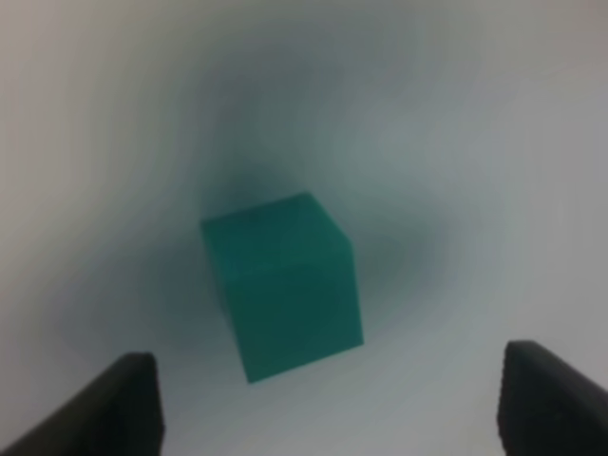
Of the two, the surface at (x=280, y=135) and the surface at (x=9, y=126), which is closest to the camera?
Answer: the surface at (x=9, y=126)
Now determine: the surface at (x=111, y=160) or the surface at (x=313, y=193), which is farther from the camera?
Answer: the surface at (x=313, y=193)
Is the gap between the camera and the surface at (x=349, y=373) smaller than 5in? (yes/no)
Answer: no
